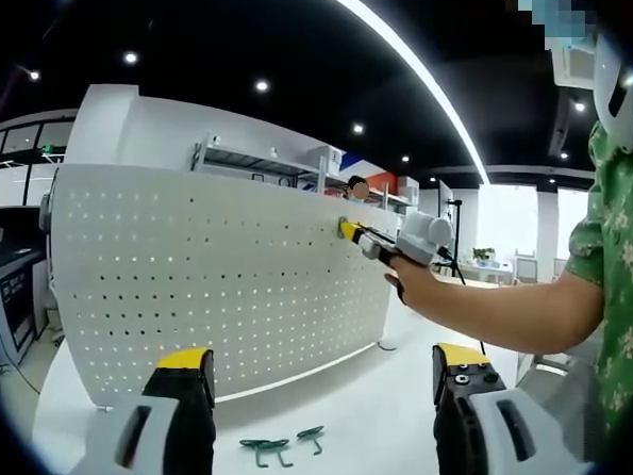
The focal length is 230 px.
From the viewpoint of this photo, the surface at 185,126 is 215 centimeters away.
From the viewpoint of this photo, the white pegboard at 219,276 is 30 centimeters away.
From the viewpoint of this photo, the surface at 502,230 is 406 centimeters away.
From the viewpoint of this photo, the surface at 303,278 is 39 centimeters away.
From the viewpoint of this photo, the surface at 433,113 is 264 centimeters away.
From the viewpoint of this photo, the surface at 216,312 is 29 centimeters away.
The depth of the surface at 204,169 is 236 centimeters.
